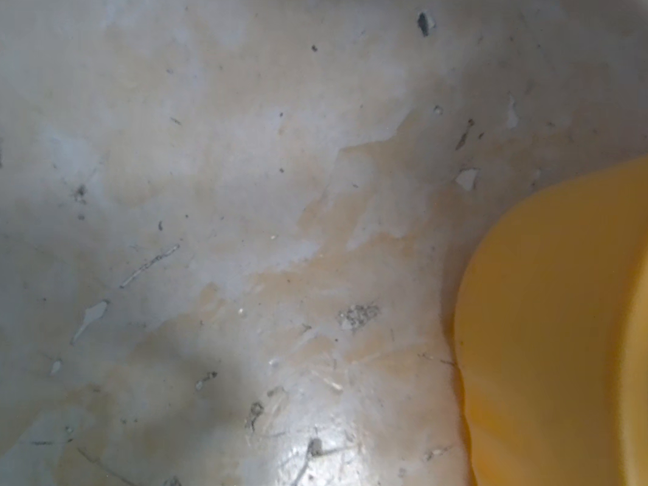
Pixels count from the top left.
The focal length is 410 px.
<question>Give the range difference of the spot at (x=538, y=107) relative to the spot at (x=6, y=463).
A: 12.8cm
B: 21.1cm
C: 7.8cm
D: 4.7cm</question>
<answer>D</answer>
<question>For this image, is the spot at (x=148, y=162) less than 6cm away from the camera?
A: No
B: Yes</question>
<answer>A</answer>
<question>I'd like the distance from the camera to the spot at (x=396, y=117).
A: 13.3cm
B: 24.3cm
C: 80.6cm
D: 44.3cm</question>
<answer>A</answer>
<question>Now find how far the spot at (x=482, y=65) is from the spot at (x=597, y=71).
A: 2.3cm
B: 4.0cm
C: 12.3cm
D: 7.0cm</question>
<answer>B</answer>
